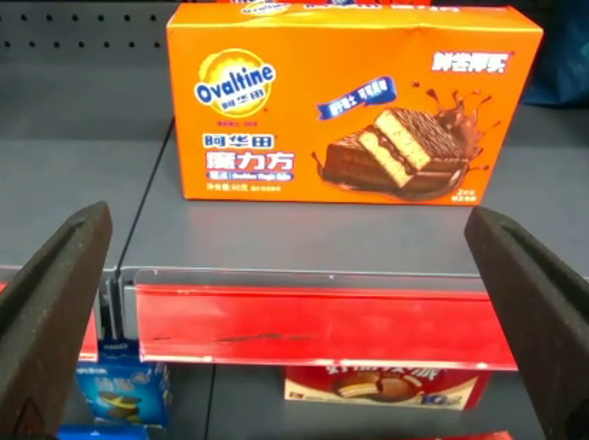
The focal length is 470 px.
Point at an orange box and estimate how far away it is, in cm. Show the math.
Pixel: (344, 100)
Opposite edges: (174, 99), (515, 106)
Span in the image = √((515 − 174)² + (106 − 99)²) = 341 px
True span ≈ 17.4 cm
Distance = focal length × true span ÷ span in the image = 470 × 17.4 ÷ 341 = 24.0 cm
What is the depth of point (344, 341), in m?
0.245
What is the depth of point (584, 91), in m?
0.355
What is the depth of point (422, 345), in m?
0.244
